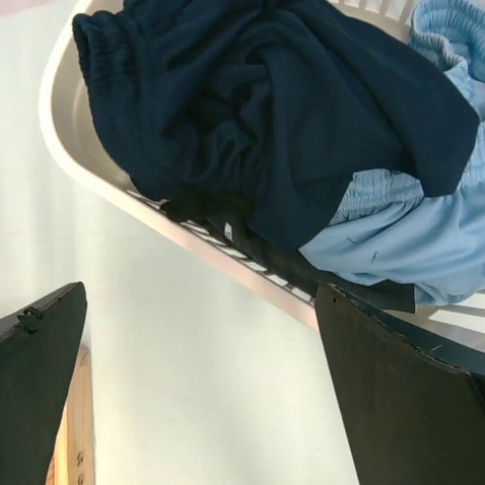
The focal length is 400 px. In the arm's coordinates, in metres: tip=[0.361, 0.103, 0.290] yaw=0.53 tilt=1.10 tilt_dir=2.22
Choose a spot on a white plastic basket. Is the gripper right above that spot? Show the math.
White plastic basket: pixel (470, 324)
Spot straight below the gripper: (263, 313)
Offset right in the picture ≈ 0.158 m
Offset up in the picture ≈ -0.014 m
Picture right, in the arm's axes = (cos(yaw), sin(yaw)) = (cos(0.53), sin(0.53)) = (0.863, 0.506)
Picture up, in the arm's axes = (-sin(yaw), cos(yaw)) = (-0.506, 0.863)
Move = offset right × picture right + offset up × picture up = 0.158 × (0.863, 0.506) + (-0.014) × (-0.506, 0.863) = (0.143, 0.068) m
New position = tip + move = (0.361, 0.103) + (0.143, 0.068) = (0.504, 0.171) m
Distance to move = √(0.143² + 0.068²) = 0.158 m
Lined up (within 0.02 m)? 0.158 ≥ 0.02, so no
